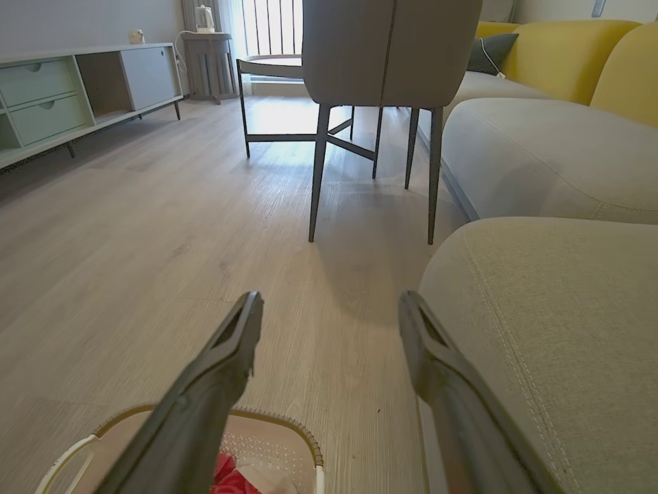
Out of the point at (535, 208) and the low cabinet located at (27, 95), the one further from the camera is the low cabinet located at (27, 95).
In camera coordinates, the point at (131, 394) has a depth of two feet.
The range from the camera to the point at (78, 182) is five feet.
